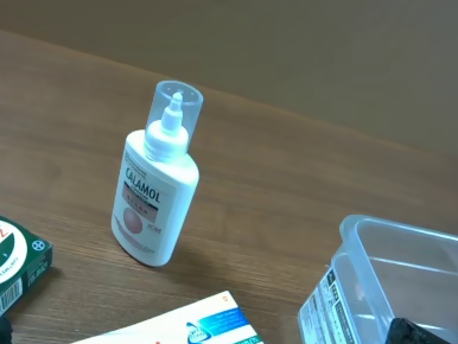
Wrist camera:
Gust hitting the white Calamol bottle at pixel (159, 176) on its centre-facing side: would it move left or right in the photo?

Left.

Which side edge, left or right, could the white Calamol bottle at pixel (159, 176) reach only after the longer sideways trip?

Right.

